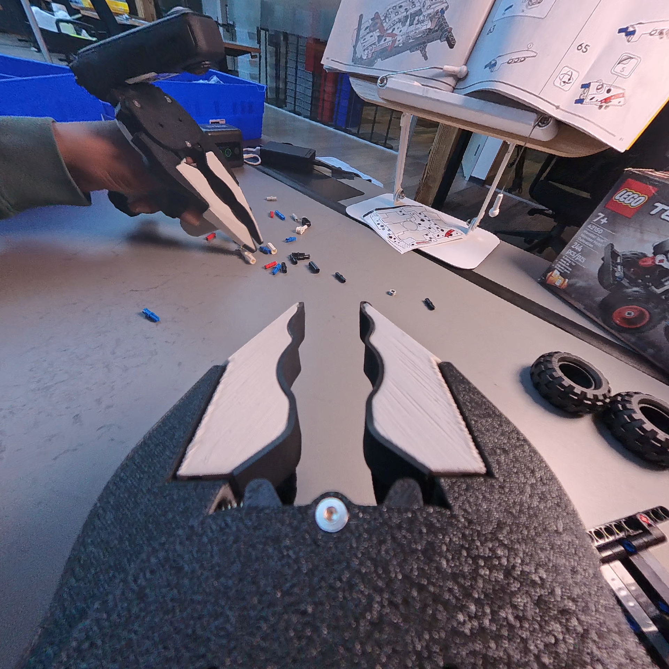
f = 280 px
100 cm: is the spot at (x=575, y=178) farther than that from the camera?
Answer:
yes
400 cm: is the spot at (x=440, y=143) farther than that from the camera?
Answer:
no
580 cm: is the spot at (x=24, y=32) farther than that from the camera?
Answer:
no
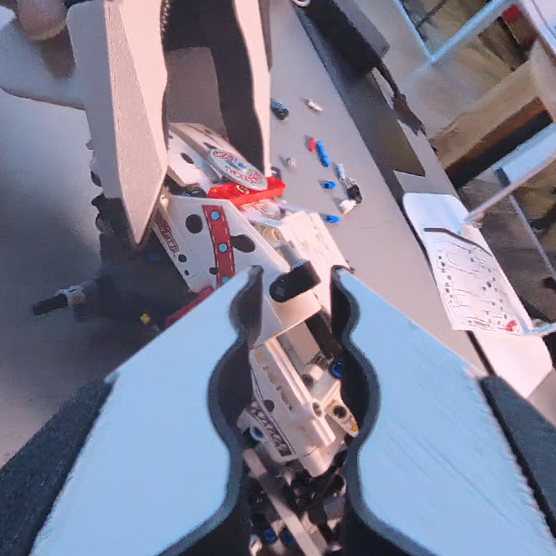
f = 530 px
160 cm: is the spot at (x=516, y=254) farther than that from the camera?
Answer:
yes
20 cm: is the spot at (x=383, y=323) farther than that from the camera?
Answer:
no
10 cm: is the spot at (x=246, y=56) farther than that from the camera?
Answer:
yes
